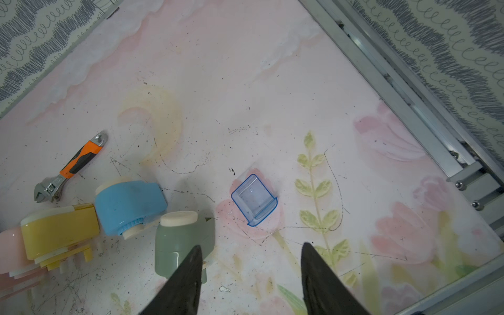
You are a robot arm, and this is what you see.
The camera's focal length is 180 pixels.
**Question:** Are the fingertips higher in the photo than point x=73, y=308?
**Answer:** Yep.

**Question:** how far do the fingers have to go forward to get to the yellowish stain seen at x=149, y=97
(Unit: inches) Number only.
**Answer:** 11.5

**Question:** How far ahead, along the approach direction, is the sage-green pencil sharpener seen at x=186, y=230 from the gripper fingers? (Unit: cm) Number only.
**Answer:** 9.9

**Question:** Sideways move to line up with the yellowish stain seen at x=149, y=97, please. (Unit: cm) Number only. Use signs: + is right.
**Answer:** -19.9

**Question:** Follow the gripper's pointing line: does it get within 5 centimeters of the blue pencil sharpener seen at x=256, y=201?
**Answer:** Nope.

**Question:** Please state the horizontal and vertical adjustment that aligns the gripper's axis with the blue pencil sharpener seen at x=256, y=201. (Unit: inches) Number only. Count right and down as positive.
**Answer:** 0.4, 4.1

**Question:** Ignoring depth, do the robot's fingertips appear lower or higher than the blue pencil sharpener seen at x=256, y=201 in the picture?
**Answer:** Lower.

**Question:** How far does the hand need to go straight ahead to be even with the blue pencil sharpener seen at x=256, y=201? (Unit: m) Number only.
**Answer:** 0.162

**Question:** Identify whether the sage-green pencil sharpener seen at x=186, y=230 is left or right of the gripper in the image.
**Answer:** left

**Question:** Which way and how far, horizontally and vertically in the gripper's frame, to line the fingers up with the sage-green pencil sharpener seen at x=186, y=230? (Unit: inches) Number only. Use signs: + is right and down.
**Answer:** -3.2, 3.8

